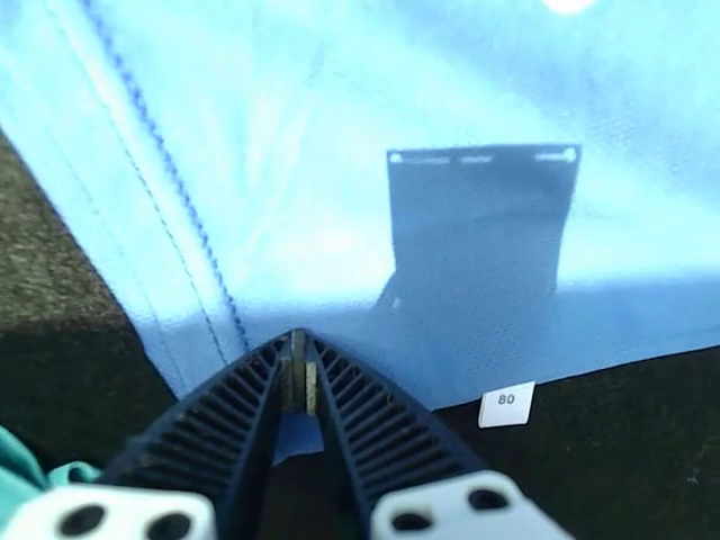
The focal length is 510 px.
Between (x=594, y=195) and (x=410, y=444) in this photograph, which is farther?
(x=594, y=195)

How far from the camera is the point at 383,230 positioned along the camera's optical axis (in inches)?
4.90

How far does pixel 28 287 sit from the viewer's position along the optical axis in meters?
0.125

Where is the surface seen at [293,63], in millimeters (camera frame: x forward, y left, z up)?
(111, 12, 43)

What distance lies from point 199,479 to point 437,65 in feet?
0.312

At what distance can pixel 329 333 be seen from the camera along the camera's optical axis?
13.1 cm

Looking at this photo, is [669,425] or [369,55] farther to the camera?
[669,425]

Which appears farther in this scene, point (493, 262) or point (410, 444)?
point (493, 262)

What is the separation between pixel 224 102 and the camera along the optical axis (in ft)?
0.372

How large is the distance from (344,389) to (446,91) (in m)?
0.070

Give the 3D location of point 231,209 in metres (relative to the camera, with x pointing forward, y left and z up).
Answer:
(0.124, 0.028, 0.013)

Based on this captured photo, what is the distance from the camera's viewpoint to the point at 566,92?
118 mm

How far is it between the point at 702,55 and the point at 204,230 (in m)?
0.120

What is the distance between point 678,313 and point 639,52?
0.068 meters

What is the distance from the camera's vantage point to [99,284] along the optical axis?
0.414ft

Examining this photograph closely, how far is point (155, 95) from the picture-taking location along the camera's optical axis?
11.1 centimetres

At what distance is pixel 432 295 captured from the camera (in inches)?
5.22

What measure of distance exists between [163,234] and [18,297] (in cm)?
4.0

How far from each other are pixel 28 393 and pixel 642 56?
6.88 inches

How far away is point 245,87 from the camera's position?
11.2 centimetres

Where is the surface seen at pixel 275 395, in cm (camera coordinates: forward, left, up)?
(11.4, 1.6, -3.0)
